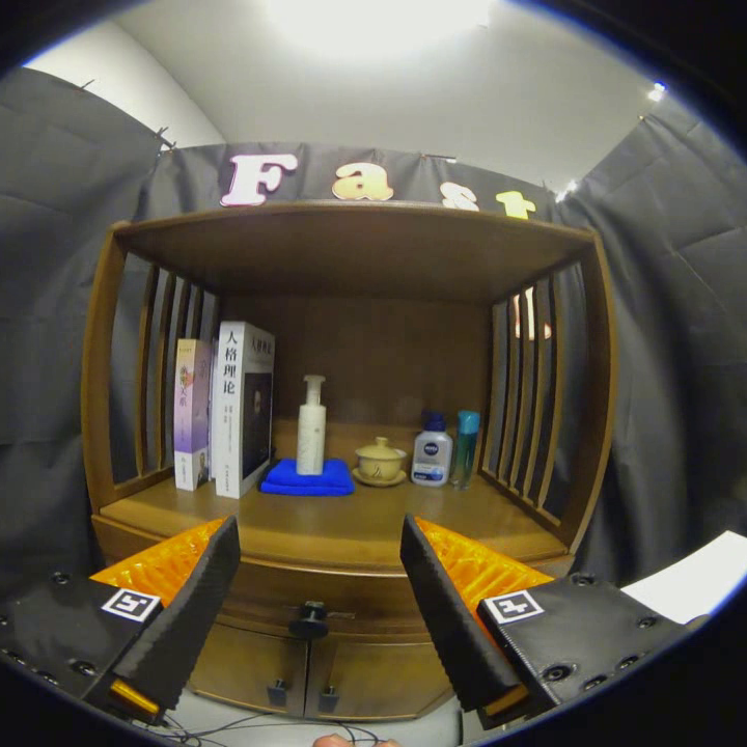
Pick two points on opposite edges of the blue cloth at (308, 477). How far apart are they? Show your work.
Actual span ≈ 12.6 cm
Opposite edges: (266, 477), (351, 477)
Apparent span = 351 - 266 = 85 px
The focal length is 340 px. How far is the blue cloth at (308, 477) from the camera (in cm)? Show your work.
Distance from the camera = focal length × actual span / apparent span = 340 × 12.6 / 85 = 50.4 cm
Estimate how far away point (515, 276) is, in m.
0.404
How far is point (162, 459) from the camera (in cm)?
45.6
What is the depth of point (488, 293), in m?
0.503
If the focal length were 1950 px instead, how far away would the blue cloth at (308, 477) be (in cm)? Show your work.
Distance from the camera = focal length × actual span / apparent span = 1950 × 12.6 / 85 = 289.1 cm
